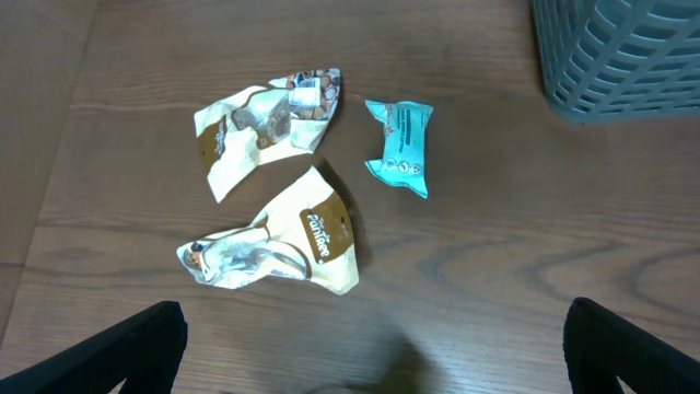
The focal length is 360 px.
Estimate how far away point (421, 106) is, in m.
0.453
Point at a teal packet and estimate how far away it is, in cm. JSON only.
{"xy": [399, 169], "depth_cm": 40.4}
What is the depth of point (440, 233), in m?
0.421
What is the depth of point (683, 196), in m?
0.381
